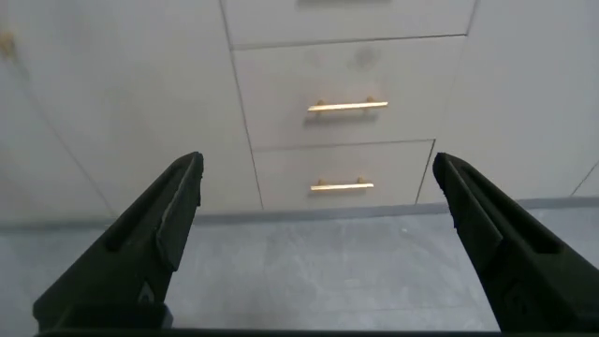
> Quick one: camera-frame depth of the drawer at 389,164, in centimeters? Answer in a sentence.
The estimated depth of the drawer at 389,164 from the camera is 73.3 centimeters.
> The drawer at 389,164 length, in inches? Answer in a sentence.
The actual length of the drawer at 389,164 is close to 16.0 inches.
